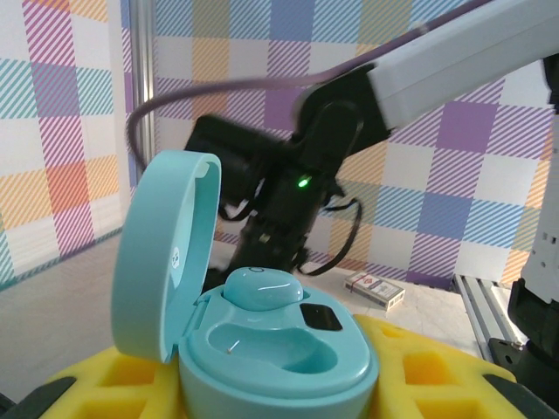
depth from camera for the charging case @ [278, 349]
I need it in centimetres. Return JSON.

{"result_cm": 6.9}

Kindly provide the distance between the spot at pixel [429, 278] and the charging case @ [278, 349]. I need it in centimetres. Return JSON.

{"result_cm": 74.5}

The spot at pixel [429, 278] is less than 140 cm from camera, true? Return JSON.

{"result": true}

